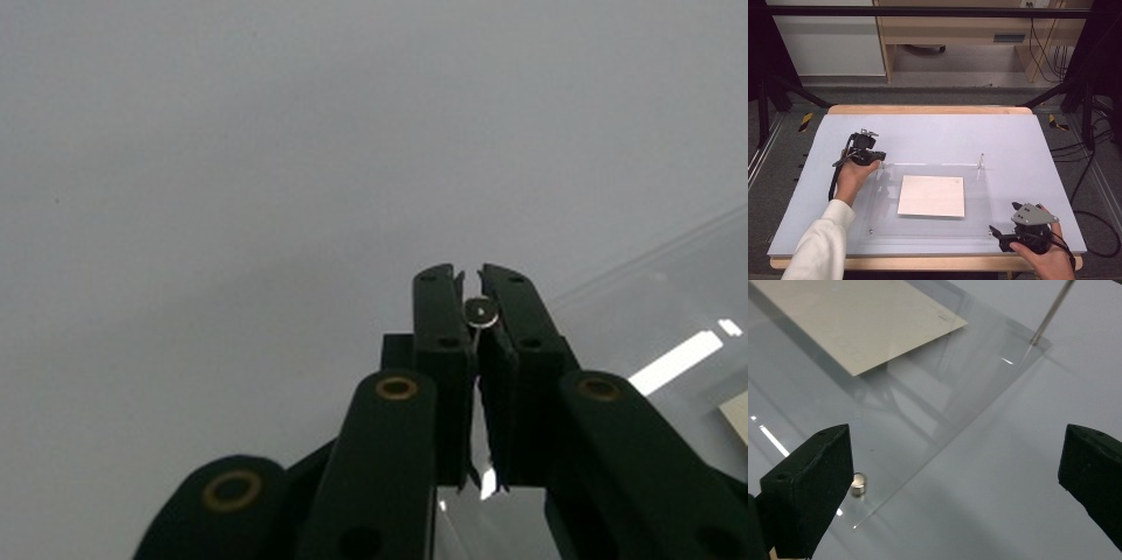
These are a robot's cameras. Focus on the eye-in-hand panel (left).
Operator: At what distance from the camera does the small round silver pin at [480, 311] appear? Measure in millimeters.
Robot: 93mm
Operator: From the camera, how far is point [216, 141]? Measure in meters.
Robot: 0.176m
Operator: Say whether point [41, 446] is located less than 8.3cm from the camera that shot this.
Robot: Nope
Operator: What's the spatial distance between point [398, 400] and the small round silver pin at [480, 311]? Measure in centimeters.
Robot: 3.0cm
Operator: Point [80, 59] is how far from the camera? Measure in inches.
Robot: 7.4in
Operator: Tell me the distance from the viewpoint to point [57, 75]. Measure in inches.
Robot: 7.3in
